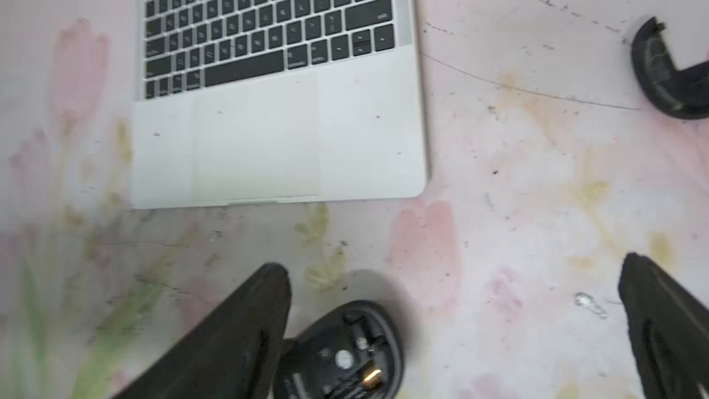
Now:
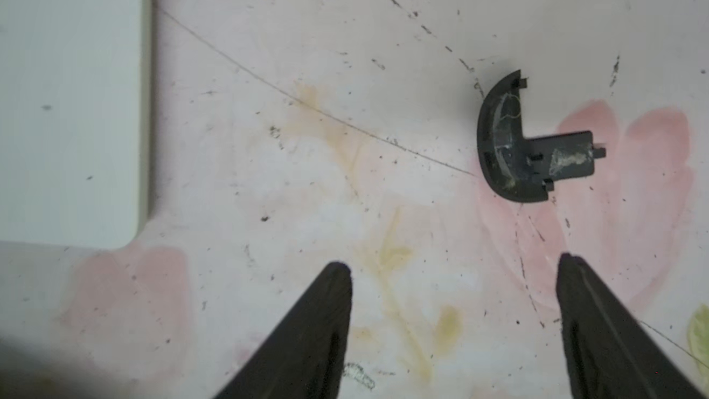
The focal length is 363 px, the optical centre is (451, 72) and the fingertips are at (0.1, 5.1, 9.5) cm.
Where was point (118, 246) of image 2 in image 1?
[414, 196]
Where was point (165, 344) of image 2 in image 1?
[446, 277]
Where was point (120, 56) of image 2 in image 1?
[408, 79]
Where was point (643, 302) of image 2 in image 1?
out of view
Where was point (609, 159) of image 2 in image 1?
out of view
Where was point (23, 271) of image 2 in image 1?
[369, 227]
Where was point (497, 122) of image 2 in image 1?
[649, 62]
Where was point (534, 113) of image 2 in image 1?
[680, 47]
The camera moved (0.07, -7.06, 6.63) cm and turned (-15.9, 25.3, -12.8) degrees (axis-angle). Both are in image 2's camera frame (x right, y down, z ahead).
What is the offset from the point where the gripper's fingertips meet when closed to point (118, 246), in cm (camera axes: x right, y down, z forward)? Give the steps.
In image 1: (414, 196)
Lens distortion: small
Corrected for the turn = (414, 196) rotated by (15.9, -25.3, 12.8) degrees = (220, 70)
Shift in y = 70 - 246 = -176 px
Pixels from centre = 70 - 72 = -2 px
Depth = (focal length · move down - pixels from centre · move ahead) / shift = (363 · (-7.06) - (-2) · 6.63) / (-176) = (-2562.78 - (-13.26)) / (-176) = -2549.52 / (-176) = 14.5 cm
Right of the camera ≈ -13.4 cm
Down from the camera ≈ 6.5 cm
Offset = (right, down, depth) - fingertips = (-13.4, 6.5, 14.5) - (0.1, 5.1, 9.5) = (-13.5, 1.4, 5.0) cm
If I closed now, would that point be between the fingertips? no
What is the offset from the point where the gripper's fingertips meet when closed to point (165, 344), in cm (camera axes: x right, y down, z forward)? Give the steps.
In image 1: (446, 277)
Lens distortion: small
Corrected for the turn = (446, 277) rotated by (15.9, -25.3, 12.8) degrees = (247, 152)
Shift in y = 152 - 344 = -192 px
Pixels from centre = 152 - 72 = 80 px
Depth = (focal length · move down - pixels from centre · move ahead) / shift = (363 · (-7.06) - 80 · 6.63) / (-192) = (-2562.78 - 530.4) / (-192) = -3093.18 / (-192) = 16.1 cm
Right of the camera ≈ -12.7 cm
Down from the camera ≈ 11.3 cm
Offset = (right, down, depth) - fingertips = (-12.7, 11.3, 16.1) - (0.1, 5.1, 9.5) = (-12.8, 6.2, 6.6) cm
If I closed now, would that point be between the fingertips? no
